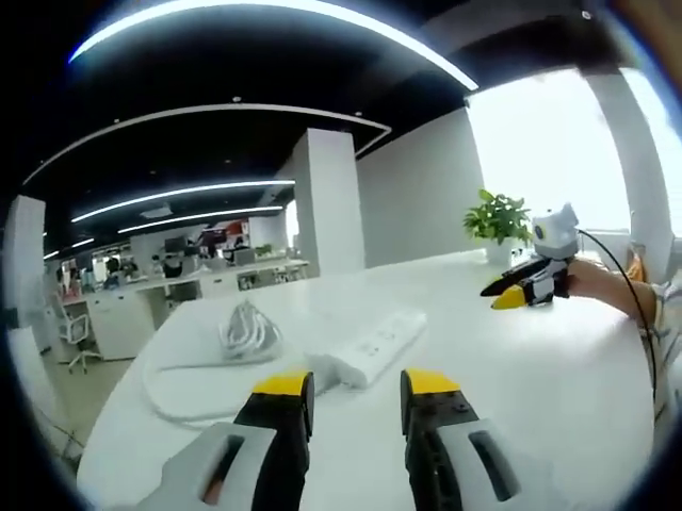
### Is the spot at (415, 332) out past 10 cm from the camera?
Yes.

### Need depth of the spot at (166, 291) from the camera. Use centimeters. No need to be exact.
211 cm.

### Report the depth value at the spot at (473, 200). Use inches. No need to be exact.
87 in.

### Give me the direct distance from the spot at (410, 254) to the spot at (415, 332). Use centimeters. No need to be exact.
283 cm.

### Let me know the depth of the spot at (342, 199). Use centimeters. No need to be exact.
307 cm.

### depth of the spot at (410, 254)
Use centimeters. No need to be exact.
305 cm.

